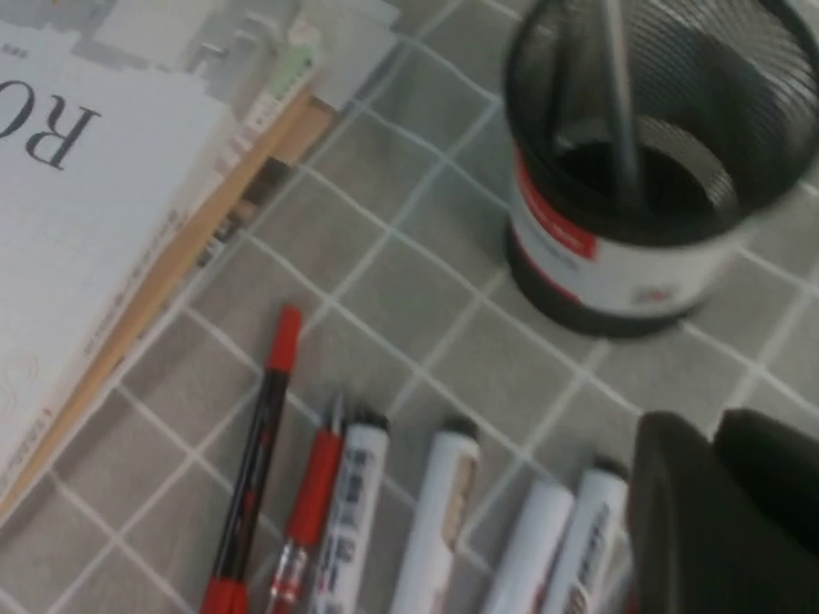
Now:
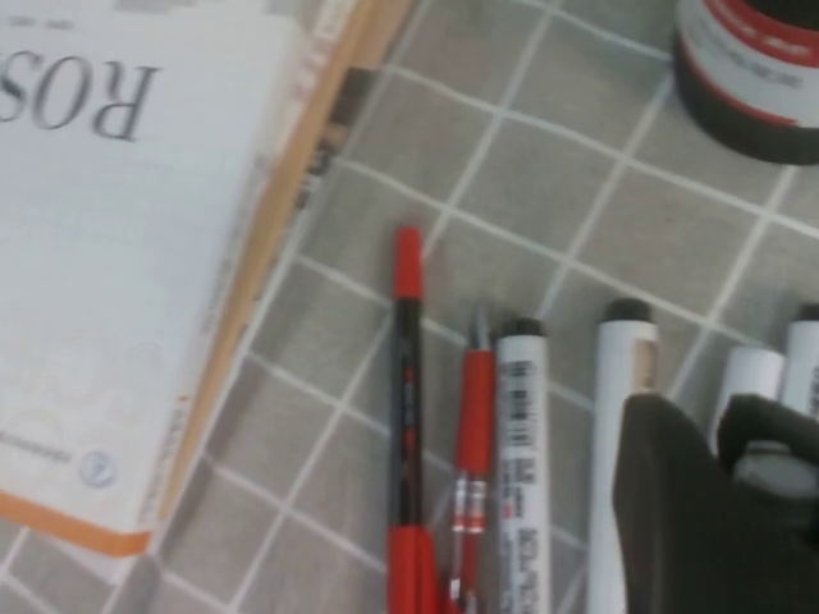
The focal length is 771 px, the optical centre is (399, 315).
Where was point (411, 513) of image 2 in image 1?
[235, 569]
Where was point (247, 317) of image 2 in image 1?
[126, 357]
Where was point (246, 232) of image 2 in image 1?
[146, 280]
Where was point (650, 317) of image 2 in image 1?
[477, 437]
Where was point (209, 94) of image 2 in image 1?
[142, 147]
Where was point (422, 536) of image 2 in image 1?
[240, 594]
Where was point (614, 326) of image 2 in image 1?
[447, 438]
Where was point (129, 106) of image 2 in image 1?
[63, 138]
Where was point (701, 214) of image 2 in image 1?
[535, 360]
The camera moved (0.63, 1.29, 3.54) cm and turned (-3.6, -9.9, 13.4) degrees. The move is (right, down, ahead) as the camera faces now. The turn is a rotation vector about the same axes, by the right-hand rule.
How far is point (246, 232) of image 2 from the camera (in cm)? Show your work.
Match in image 1: (146, 280)
Lens distortion: small
Corrected for the turn = (146, 280) rotated by (3.6, 9.9, -13.4) degrees = (279, 276)
Parallax in y = 276 - 232 = 44 px
Pixels from centre = 276 - 315 = -39 px
Depth = (focal length * move down - pixels from centre * move ahead) / parallax = (771 * 1.29 - (-39) * 3.54) / 44 = (994.59 - (-138.06)) / 44 = 1132.65 / 44 = 25.7 cm
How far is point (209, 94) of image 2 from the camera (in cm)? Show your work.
Match in image 1: (142, 147)
Lens distortion: small
Corrected for the turn = (142, 147) rotated by (3.6, 9.9, -13.4) degrees = (244, 152)
Parallax in y = 152 - 94 = 58 px
Pixels from centre = 152 - 315 = -163 px
Depth = (focal length * move down - pixels from centre * move ahead) / parallax = (771 * 1.29 - (-163) * 3.54) / 58 = (994.59 - (-577.02)) / 58 = 1571.61 / 58 = 27.1 cm
